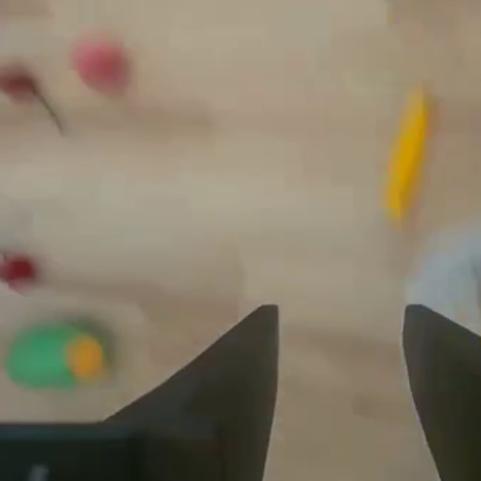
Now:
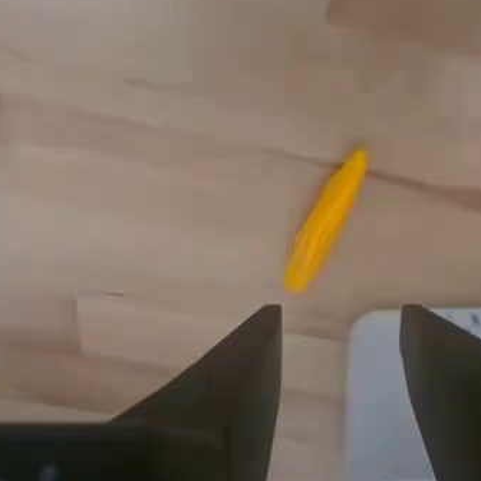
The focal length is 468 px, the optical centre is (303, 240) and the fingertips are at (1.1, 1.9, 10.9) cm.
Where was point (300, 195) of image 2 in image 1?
[386, 140]
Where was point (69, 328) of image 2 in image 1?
[234, 284]
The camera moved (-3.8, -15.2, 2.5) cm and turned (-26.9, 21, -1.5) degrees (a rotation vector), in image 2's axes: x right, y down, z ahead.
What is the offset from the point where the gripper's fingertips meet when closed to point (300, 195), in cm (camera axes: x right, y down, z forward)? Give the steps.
In image 1: (386, 140)
Lens distortion: small
Corrected for the turn = (386, 140) rotated by (26.9, -21, 1.5) degrees = (215, -141)
Parallax in y = -141 - 195 = -336 px
Pixels from centre = -141 - 240 = -381 px
Depth = (focal length · move down - pixels from centre · move ahead) / parallax = (468 · (-15.2) - (-381) · 2.5) / (-336) = (-7113.6 - (-952.5)) / (-336) = -6161.1 / (-336) = 18.3 cm
Right of the camera = (x - centre x) · depth / focal length = (300 - 303) · 18.3 / 468 = -0.1 cm
Down from the camera = (y - centre y) · depth / focal length = (195 - 240) · 18.3 / 468 = -1.8 cm
From the fingertips = (right, down, depth) - fingertips = (-0.1, -1.8, 18.3) - (1.1, 1.9, 10.9) = (-1.2, -3.7, 7.4) cm
Between the fingers? no
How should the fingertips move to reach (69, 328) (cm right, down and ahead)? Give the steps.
In image 1: (234, 284)
Lens distortion: small
Corrected for the turn = (234, 284) rotated by (26.9, -21, 1.5) degrees = (24, 37)
Parallax in y = 37 - 328 = -291 px
Pixels from centre = 37 - 240 = -203 px
Depth = (focal length · move down - pixels from centre · move ahead) / parallax = (468 · (-15.2) - (-203) · 2.5) / (-291) = (-7113.6 - (-507.5)) / (-291) = -6606.1 / (-291) = 22.7 cm
Right of the camera = (x - centre x) · depth / focal length = (69 - 303) · 22.7 / 468 = -11.3 cm
Down from the camera = (y - centre y) · depth / focal length = (328 - 240) · 22.7 / 468 = 4.3 cm
From the fingertips = (right, down, depth) - fingertips = (-11.3, 4.3, 22.7) - (1.1, 1.9, 10.9) = (-12.4, 2.4, 11.8) cm
Between the fingers? no
